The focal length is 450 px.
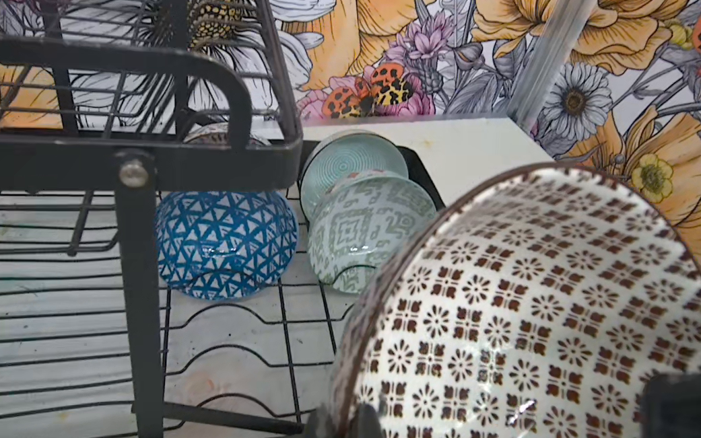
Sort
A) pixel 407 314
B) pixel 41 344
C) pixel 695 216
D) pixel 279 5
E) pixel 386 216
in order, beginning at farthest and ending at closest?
pixel 695 216 → pixel 279 5 → pixel 386 216 → pixel 41 344 → pixel 407 314

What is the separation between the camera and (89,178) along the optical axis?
135 millimetres

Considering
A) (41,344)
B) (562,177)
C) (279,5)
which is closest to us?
(562,177)

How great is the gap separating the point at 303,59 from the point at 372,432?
571 mm

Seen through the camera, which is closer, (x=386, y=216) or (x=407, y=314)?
(x=407, y=314)

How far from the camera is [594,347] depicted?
0.506 ft

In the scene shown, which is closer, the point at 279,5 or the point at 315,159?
the point at 315,159

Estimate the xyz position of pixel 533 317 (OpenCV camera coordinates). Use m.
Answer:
(0.061, 0.030, 0.155)

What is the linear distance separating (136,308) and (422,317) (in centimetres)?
11.1

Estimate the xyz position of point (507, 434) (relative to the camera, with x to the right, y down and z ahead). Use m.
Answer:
(0.051, 0.065, 0.156)

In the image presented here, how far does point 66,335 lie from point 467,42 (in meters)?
0.628

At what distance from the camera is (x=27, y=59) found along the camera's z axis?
11.3cm

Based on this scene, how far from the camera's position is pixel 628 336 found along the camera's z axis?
0.492 feet

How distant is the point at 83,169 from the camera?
13.3cm

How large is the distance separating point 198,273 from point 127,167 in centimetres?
26.8

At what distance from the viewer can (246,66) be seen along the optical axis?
57.7 centimetres

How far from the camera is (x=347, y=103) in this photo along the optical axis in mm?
679

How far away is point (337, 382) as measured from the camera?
9.9 centimetres

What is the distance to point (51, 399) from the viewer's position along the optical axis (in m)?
0.317

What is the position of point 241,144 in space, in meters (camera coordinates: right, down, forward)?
(-0.035, -0.023, 0.144)

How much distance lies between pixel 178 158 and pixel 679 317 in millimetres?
160

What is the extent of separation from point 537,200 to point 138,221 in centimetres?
12.4

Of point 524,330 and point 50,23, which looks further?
point 50,23
